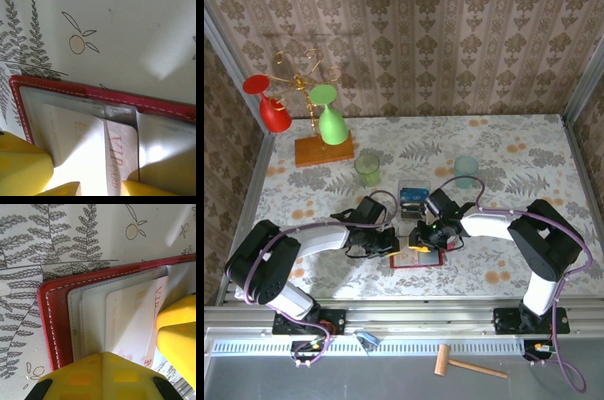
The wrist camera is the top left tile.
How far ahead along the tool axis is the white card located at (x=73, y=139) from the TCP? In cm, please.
1.8 cm
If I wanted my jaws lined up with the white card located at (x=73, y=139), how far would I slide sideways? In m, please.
0.015 m left
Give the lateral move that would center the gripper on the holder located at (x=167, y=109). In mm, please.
21 mm right
